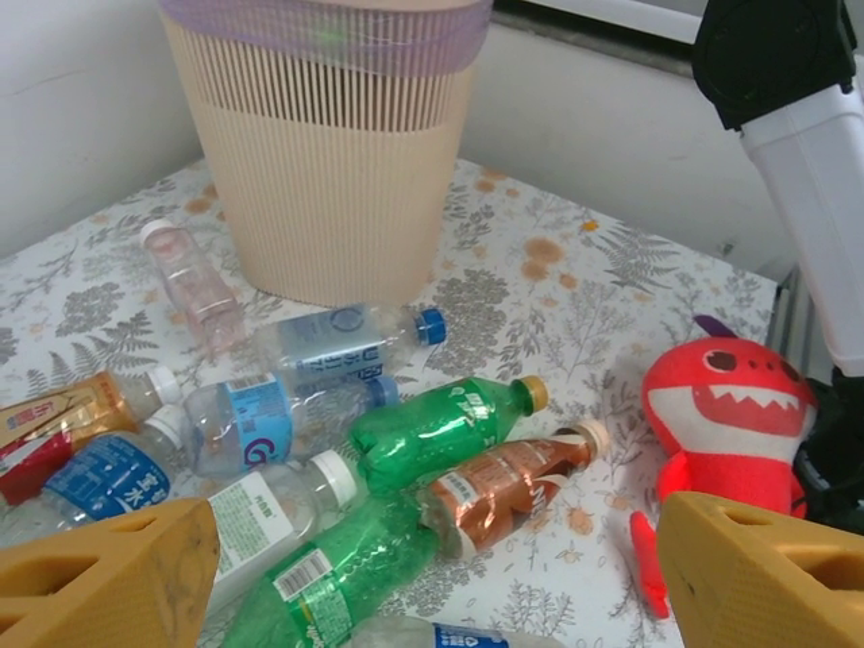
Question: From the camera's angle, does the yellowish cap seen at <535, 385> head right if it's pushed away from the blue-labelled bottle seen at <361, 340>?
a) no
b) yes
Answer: b

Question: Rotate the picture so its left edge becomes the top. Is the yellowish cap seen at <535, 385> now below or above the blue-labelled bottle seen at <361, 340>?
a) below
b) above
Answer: a

